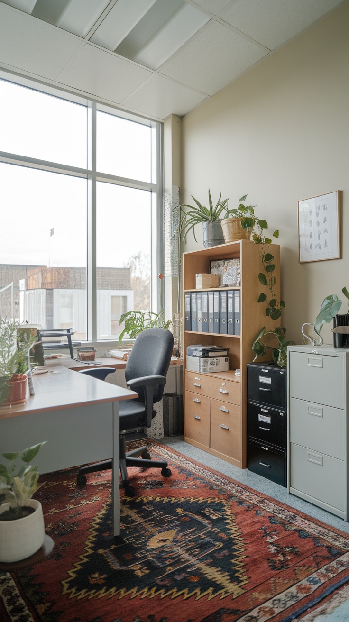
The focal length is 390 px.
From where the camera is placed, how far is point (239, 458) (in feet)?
9.68

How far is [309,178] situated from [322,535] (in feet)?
7.56

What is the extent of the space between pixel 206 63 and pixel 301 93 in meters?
0.90

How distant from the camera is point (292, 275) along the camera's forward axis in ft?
9.94

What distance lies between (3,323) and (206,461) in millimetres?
1891

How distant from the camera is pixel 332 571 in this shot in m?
1.74

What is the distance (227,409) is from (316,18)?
292cm

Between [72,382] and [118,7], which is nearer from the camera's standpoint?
[72,382]

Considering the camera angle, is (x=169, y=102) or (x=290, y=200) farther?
(x=169, y=102)

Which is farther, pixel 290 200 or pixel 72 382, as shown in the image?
pixel 290 200

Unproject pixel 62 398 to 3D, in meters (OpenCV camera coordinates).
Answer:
(-0.53, 0.42, 1.88)

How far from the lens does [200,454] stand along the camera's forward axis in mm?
3248

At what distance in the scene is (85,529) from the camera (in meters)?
2.11

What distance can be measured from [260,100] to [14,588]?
144 inches

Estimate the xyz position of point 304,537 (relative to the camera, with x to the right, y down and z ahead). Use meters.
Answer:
(0.67, 1.16, 2.02)

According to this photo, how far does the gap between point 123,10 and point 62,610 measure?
3546mm

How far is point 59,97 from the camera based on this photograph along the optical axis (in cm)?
389

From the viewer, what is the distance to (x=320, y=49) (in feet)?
9.24

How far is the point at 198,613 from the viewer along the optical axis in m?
1.52

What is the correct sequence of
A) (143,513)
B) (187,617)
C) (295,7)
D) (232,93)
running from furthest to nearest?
1. (232,93)
2. (295,7)
3. (143,513)
4. (187,617)

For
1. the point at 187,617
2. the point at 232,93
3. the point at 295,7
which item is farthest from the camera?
the point at 232,93

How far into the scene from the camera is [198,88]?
3.73 meters

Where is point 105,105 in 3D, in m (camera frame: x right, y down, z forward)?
(-0.71, -2.11, 4.04)
